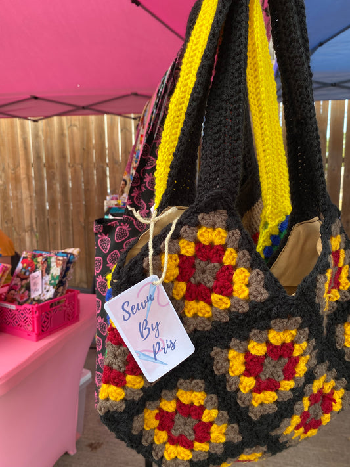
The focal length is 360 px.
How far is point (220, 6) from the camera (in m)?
0.328
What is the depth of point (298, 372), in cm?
34.9
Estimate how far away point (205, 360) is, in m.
0.342
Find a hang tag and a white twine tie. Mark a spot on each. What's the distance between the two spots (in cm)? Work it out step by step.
Hang tag: at (150, 328), depth ≈ 32.8 cm
White twine tie: at (150, 240), depth ≈ 32.4 cm
Difference in the image plane ≈ 8.1 cm
Depth difference = 32.8 - 32.4 = 0.4 cm
Distance = √(difference in the image plane² + depth difference²) = √(8.1² + 0.4²) = 8.1 cm
